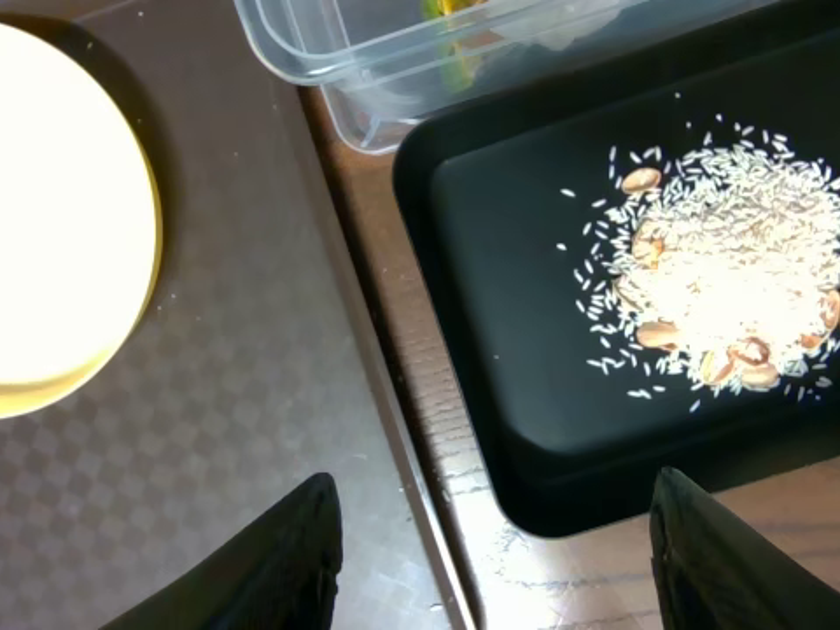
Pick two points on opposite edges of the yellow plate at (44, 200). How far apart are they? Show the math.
Actual span ≈ 17.0 cm
Opposite edges: (45, 44), (45, 405)
Apparent span = 405 - 44 = 361 px
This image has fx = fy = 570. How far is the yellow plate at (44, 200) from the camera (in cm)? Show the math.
Distance = focal length * actual span / apparent span = 570 * 17.0 / 361 = 26.8 cm
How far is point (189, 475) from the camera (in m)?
0.289
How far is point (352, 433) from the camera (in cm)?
28.4
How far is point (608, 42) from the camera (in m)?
0.231
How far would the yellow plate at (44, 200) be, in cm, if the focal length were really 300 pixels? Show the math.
Distance = focal length * actual span / apparent span = 300 * 17.0 / 361 = 14.1 cm
